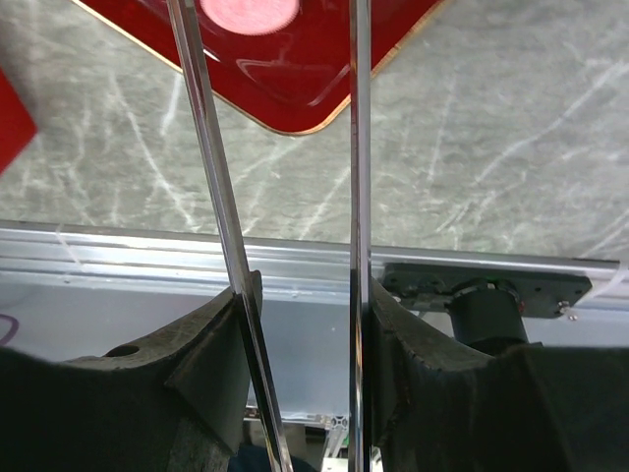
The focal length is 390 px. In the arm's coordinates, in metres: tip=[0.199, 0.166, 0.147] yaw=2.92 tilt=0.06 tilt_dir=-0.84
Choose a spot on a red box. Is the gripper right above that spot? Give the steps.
Red box: at (18, 128)
Going straight down, the gripper lands at: (324, 118)
Gap right in the image ≈ -0.201 m
Gap up in the image ≈ -0.015 m
Image right, in the arm's axes = (cos(yaw), sin(yaw)) = (cos(2.92), sin(2.92)) = (-0.976, 0.220)
Image up, in the arm's axes = (-sin(yaw), cos(yaw)) = (-0.220, -0.976)
Move = gap right · image right + gap up · image up = -0.201 · (-0.976, 0.220) + (-0.015) · (-0.220, -0.976) = (0.199, -0.030) m
New position = tip + move = (0.199, 0.166) + (0.199, -0.030) = (0.398, 0.136) m
Distance to move = √(0.199² + (-0.030)²) = 0.201 m
Lined up (within 0.02 m)? 0.201 ≥ 0.02, so no
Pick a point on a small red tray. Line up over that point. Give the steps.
Small red tray: at (285, 78)
Going straight down, the gripper lands at: (324, 118)
Gap right in the image ≈ -0.024 m
Gap up in the image ≈ 0.015 m
Image right, in the arm's axes = (cos(yaw), sin(yaw)) = (cos(2.92), sin(2.92)) = (-0.976, 0.220)
Image up, in the arm's axes = (-sin(yaw), cos(yaw)) = (-0.220, -0.976)
Move = gap right · image right + gap up · image up = -0.024 · (-0.976, 0.220) + 0.015 · (-0.220, -0.976) = (0.020, -0.020) m
New position = tip + move = (0.199, 0.166) + (0.020, -0.020) = (0.219, 0.146) m
Distance to move = √(0.020² + (-0.020)²) = 0.028 m
Lined up before the move (within 0.02 m)? 0.028 ≥ 0.02, so no
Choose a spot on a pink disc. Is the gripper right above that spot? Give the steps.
Pink disc: at (243, 17)
Going straight down, the gripper lands at: (324, 118)
Gap right in the image ≈ -0.040 m
Gap up in the image ≈ 0.054 m
Image right, in the arm's axes = (cos(yaw), sin(yaw)) = (cos(2.92), sin(2.92)) = (-0.976, 0.220)
Image up, in the arm's axes = (-sin(yaw), cos(yaw)) = (-0.220, -0.976)
Move = gap right · image right + gap up · image up = -0.040 · (-0.976, 0.220) + 0.054 · (-0.220, -0.976) = (0.027, -0.062) m
New position = tip + move = (0.199, 0.166) + (0.027, -0.062) = (0.226, 0.104) m
Distance to move = √(0.027² + (-0.062)²) = 0.068 m
Lined up (within 0.02 m)? 0.068 ≥ 0.02, so no
